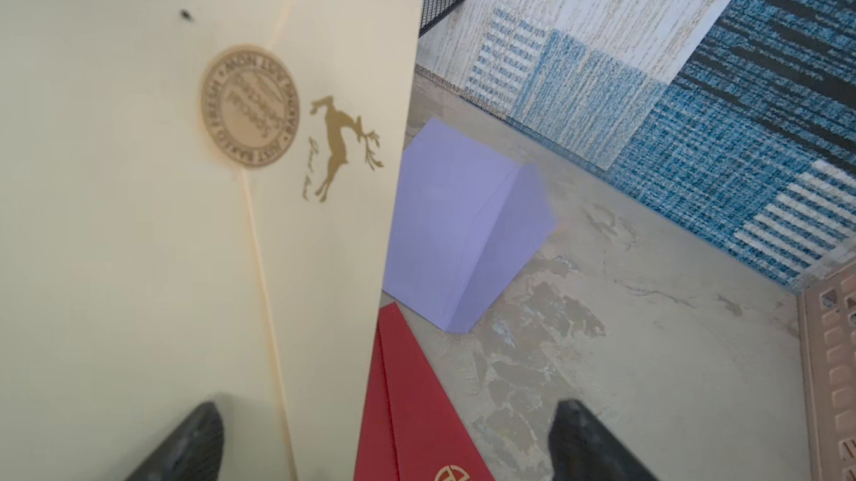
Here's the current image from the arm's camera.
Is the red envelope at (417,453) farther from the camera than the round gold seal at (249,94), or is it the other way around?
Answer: red envelope
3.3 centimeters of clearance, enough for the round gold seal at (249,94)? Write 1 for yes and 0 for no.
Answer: 1
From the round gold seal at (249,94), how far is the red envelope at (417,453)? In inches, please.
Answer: 9.1
